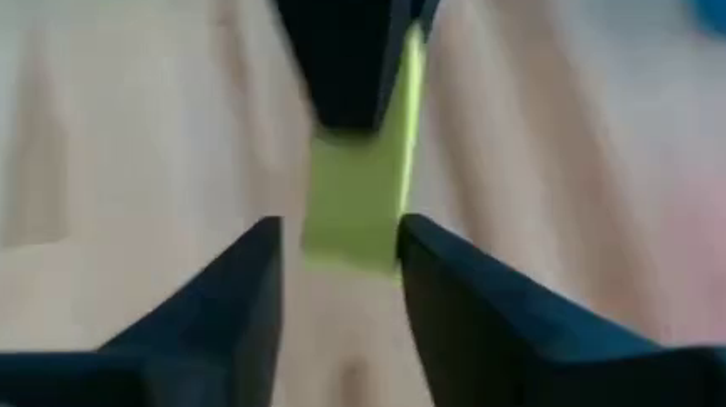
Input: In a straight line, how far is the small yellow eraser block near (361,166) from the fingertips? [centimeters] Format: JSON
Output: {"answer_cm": 1.9}
